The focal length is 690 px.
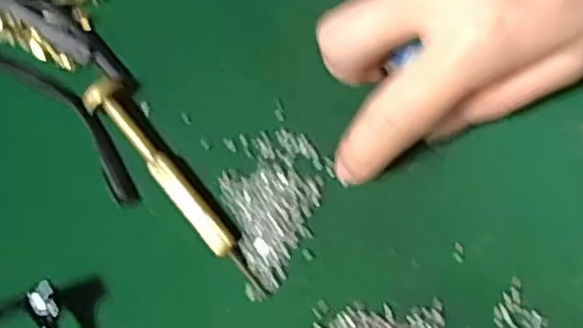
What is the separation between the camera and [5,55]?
0.264 m

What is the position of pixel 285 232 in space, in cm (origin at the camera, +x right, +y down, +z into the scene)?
(-0.2, 2.5, 24.9)

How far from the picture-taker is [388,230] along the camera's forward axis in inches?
9.89

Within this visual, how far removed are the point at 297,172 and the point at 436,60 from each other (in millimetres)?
72

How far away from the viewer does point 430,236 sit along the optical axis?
0.251 metres

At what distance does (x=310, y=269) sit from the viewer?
24.7 cm

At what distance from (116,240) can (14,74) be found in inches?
2.97

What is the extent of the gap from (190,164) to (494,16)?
0.120 m

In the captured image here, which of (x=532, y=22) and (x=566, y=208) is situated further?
(x=566, y=208)

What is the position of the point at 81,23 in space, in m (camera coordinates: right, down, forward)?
(-0.082, -0.055, 0.268)

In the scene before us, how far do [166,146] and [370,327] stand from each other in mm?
98

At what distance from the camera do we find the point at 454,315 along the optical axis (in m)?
0.242

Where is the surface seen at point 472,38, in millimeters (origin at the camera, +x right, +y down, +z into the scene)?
(53, -37, 202)

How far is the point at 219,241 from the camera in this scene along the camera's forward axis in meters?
0.245

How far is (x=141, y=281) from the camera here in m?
0.247

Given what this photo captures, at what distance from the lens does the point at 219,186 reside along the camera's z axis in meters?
0.254

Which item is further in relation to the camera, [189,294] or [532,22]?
[189,294]

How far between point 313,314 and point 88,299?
80 mm

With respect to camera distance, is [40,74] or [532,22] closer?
[532,22]

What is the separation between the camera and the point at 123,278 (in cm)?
24.7

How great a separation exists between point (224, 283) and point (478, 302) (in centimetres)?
9.0
